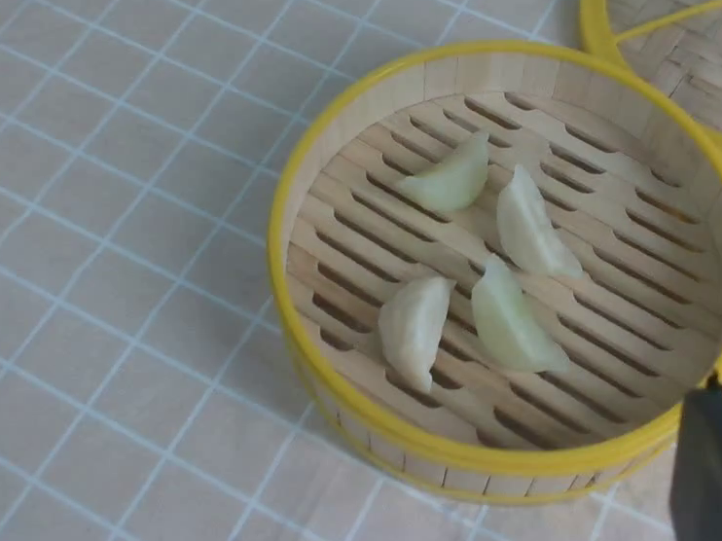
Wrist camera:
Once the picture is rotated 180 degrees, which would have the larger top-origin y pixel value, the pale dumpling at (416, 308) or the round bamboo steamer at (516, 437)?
the pale dumpling
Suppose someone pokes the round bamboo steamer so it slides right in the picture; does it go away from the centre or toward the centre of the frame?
away from the centre
